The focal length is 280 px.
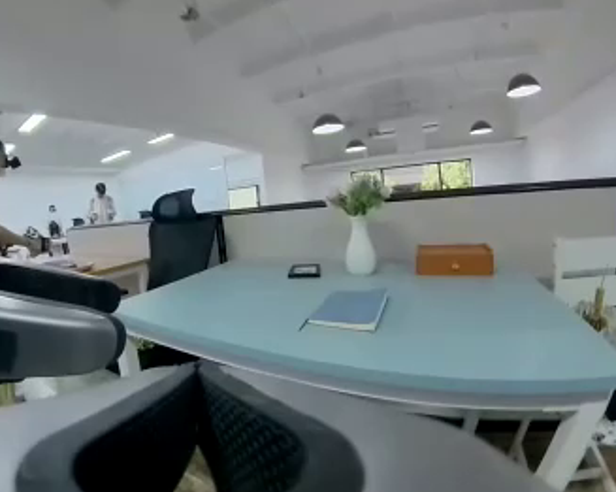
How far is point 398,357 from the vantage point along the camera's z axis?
50.1 centimetres

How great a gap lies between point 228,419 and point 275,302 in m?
0.719

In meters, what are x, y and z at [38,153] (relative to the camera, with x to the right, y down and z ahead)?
(-4.507, -1.619, 3.255)

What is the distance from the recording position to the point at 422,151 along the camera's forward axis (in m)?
6.321

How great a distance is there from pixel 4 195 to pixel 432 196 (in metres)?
5.777

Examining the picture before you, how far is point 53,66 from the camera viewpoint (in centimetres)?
158.5

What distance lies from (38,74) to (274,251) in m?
2.597

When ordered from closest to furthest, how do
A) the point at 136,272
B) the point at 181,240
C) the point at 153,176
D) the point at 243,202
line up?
the point at 181,240 < the point at 136,272 < the point at 153,176 < the point at 243,202

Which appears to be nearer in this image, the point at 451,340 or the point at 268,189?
the point at 451,340

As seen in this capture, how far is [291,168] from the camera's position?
6.077 metres

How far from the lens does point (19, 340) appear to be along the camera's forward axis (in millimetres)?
62

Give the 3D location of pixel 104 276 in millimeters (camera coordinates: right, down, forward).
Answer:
(-1119, 194, 1318)

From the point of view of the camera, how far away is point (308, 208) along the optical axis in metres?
1.296

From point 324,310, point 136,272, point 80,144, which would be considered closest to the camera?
point 324,310

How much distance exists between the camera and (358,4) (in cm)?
342.1

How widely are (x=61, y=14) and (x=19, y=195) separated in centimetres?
347.7

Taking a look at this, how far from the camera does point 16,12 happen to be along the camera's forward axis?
1111 mm

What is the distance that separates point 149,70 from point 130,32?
0.517 metres

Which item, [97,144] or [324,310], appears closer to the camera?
[324,310]

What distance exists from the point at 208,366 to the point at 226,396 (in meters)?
0.018

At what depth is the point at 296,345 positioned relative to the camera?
0.551m

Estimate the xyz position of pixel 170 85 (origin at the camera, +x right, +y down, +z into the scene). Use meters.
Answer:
(-1.620, -2.072, 2.989)

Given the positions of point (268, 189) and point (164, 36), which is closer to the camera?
point (164, 36)
